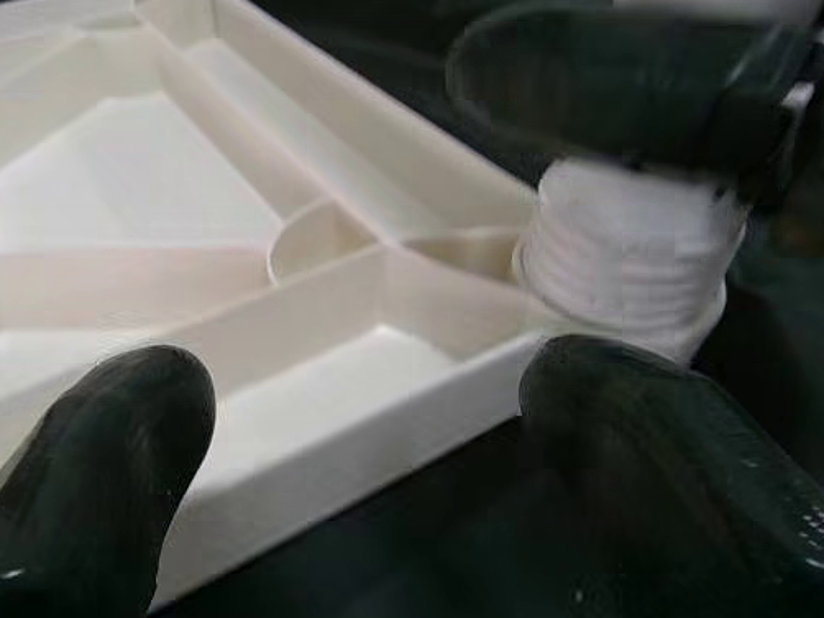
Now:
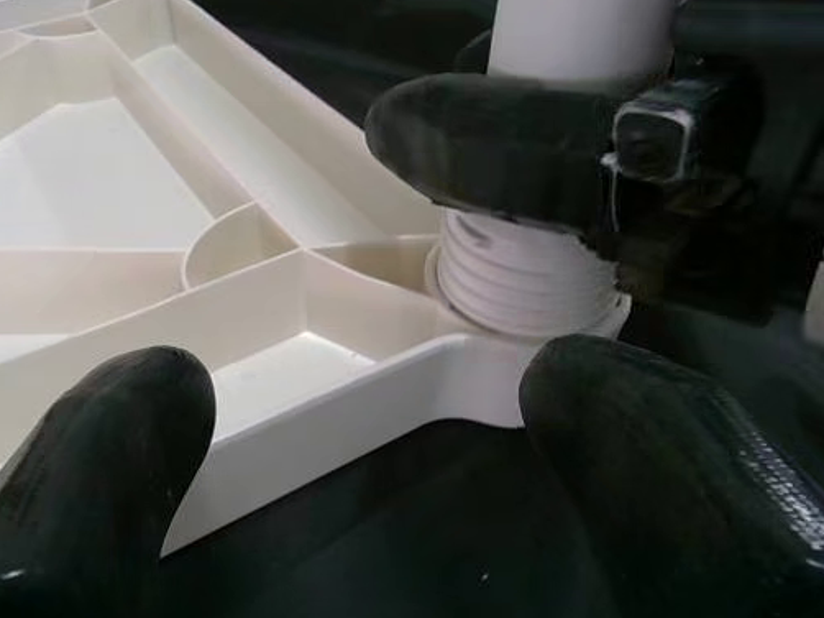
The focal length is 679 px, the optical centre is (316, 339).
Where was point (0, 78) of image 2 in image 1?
[53, 73]
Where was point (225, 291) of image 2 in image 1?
[309, 286]
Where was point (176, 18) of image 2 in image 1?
[220, 12]
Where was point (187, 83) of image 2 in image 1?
[236, 77]
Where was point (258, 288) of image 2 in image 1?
[340, 283]
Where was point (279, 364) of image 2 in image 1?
[358, 359]
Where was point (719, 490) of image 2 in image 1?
on the gripper
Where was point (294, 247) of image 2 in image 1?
[375, 240]
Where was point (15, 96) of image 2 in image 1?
[67, 91]
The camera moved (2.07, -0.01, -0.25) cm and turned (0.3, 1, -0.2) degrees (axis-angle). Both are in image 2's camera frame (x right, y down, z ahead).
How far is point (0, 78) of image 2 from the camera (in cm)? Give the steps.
In image 1: (53, 73)
Lens distortion: small
With the camera's turn undone = (53, 73) rotated by (-0.3, -1, 0.2) degrees = (41, 74)
Shift in x = 41 - 0 = 41 px
Pixels from centre = 41 - 316 = -275 px
Depth = (focal length · move right - pixels from centre · move ahead) / shift = (679 · 2.07 - (-275) · (-0.25)) / 41 = (1405.53 - 68.75) / 41 = 1336.78 / 41 = 32.6 cm
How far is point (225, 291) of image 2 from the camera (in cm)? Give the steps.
In image 1: (309, 286)
Lens distortion: small
With the camera's turn undone = (309, 286) rotated by (-0.3, -1, 0.2) degrees = (297, 290)
Shift in x = 297 - 225 = 72 px
Pixels from centre = 297 - 316 = -19 px
Depth = (focal length · move right - pixels from centre · move ahead) / shift = (679 · 2.07 - (-19) · (-0.25)) / 72 = (1405.53 - 4.75) / 72 = 1400.78 / 72 = 19.5 cm
